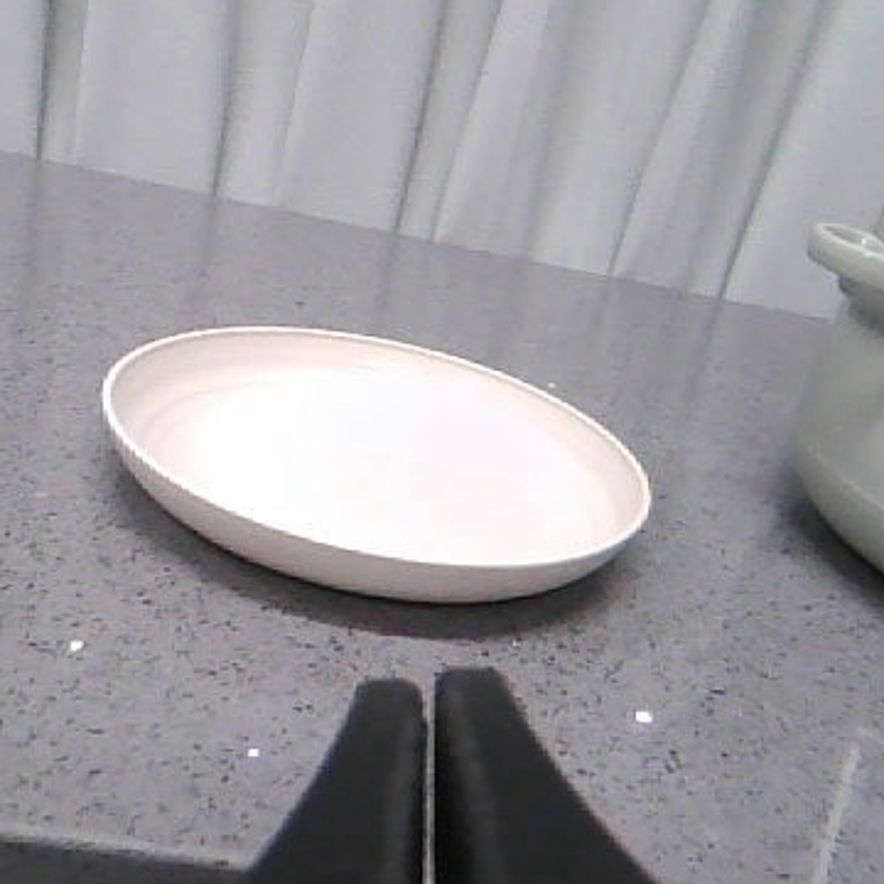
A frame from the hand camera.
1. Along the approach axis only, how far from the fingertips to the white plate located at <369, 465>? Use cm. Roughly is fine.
32 cm
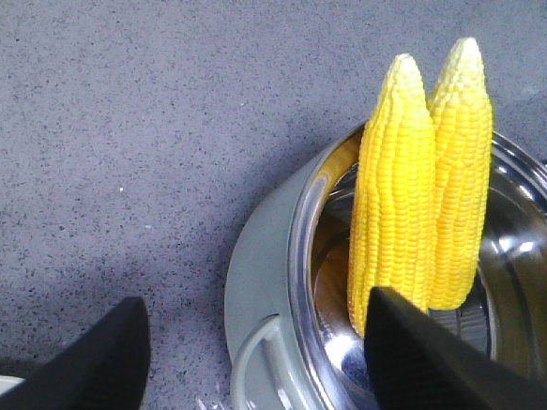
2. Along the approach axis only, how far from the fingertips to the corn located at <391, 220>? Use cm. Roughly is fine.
15 cm
